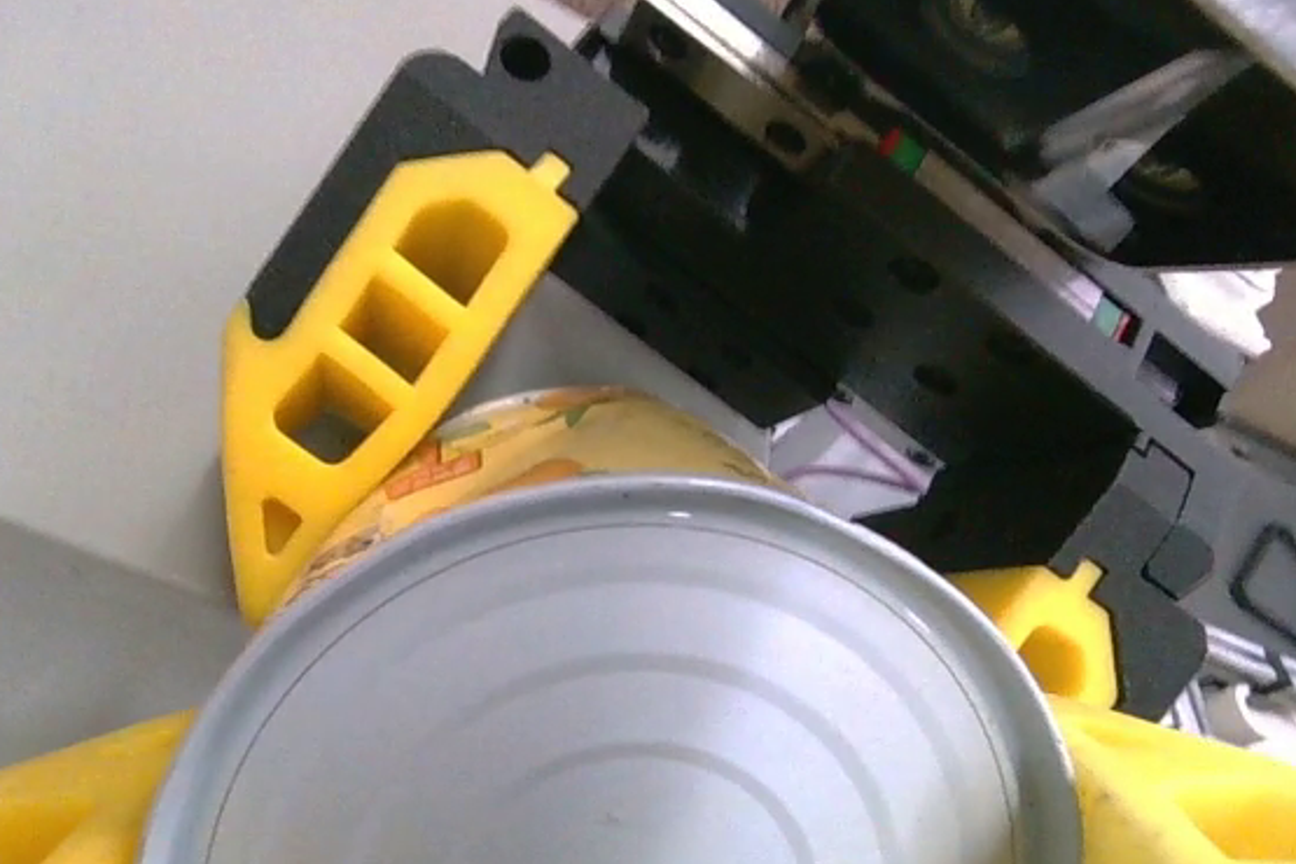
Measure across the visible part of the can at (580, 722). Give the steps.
Actual size: about 6.6 cm
Edges: (197, 722), (1051, 722)
Apparent size = 1051 - 197 = 854 px
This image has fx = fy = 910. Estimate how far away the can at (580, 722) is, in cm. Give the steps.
Distance from the camera = focal length * actual size / apparent size = 910 * 6.6 / 854 = 7.0 cm
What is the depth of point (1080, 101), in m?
0.078
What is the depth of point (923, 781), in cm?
7.1
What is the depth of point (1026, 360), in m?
0.117
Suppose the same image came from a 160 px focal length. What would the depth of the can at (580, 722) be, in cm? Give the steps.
Distance from the camera = focal length * actual size / apparent size = 160 * 6.6 / 854 = 1.2 cm
